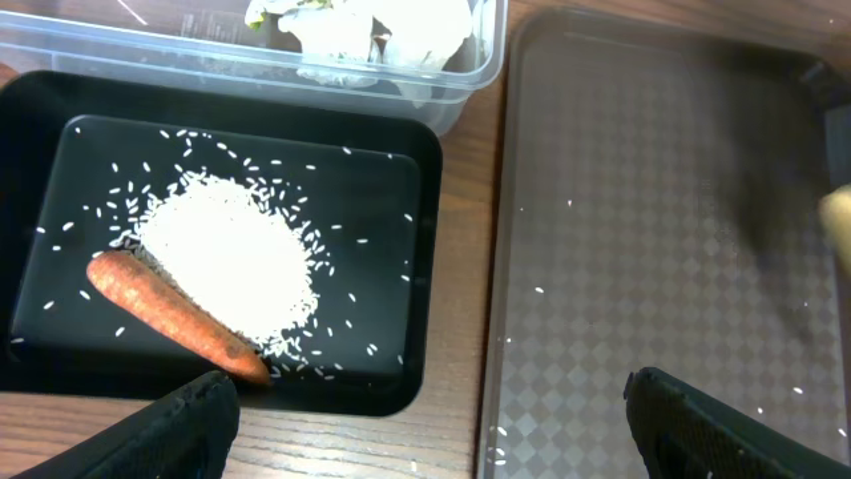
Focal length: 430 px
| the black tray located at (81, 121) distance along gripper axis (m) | 0.23 |
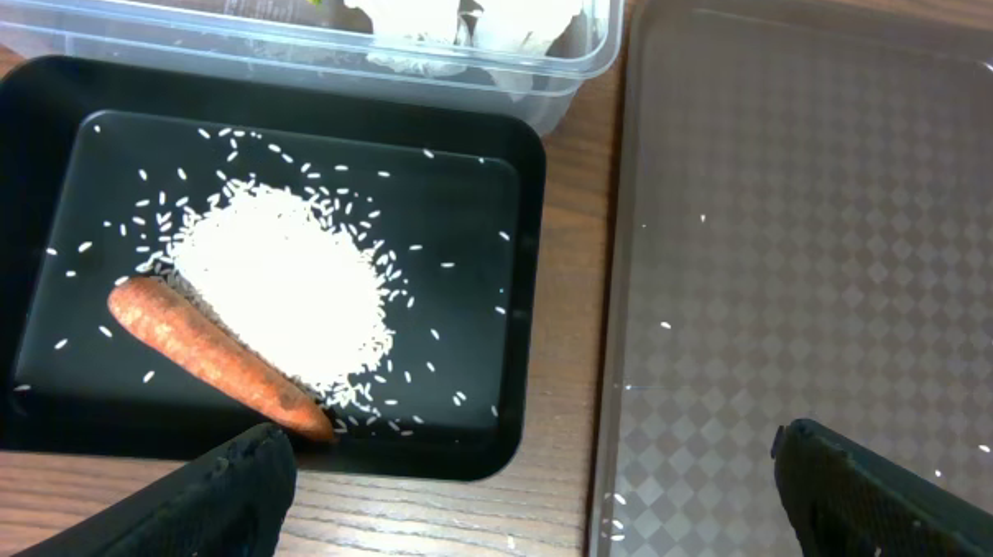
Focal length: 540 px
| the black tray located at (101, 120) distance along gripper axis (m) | 0.23 |
